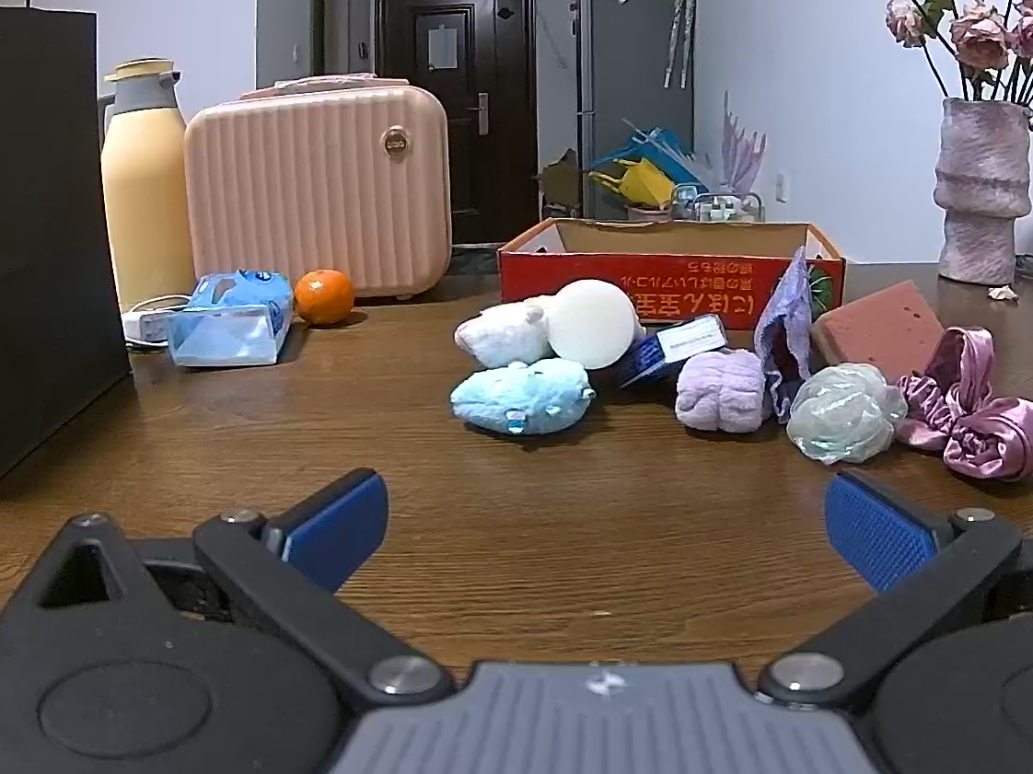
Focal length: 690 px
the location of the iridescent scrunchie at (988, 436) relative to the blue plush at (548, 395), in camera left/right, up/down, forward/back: 25.4 centimeters right, 2.0 centimeters down and 7.2 centimeters back
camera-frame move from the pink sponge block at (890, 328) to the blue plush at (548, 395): 24.1 centimeters left, 3.9 centimeters down and 5.1 centimeters back
